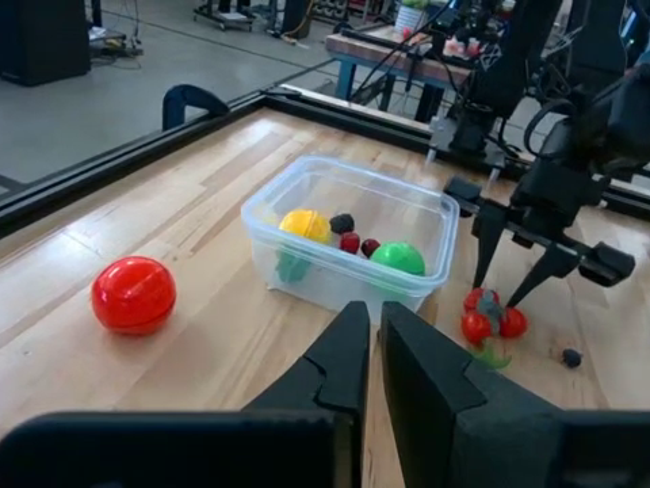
**Question:** Camera distance of the spot at 34,250?
A) 16.9 centimetres B) 36.6 centimetres C) 7.8 centimetres
**Answer:** B) 36.6 centimetres

**Question:** Tell me how far into the scene the spot at 134,250 sits, measured from the camera.
A) 38.8 centimetres B) 22.4 centimetres
**Answer:** A) 38.8 centimetres

**Question:** Let me check the distance from the spot at 643,248 to the spot at 620,247.
A) 0.5 centimetres B) 2.0 centimetres C) 1.0 centimetres D) 4.0 centimetres
**Answer:** D) 4.0 centimetres

**Question:** Which one is closer to the lens, the spot at 507,99 or the spot at 381,454, in this image?
A) the spot at 507,99 B) the spot at 381,454
**Answer:** B) the spot at 381,454

**Question:** Could you tell me how far apart the spot at 381,454 and the spot at 507,99 really are?
A) 93.4 centimetres B) 152.2 centimetres C) 35.1 centimetres D) 57.3 centimetres
**Answer:** D) 57.3 centimetres

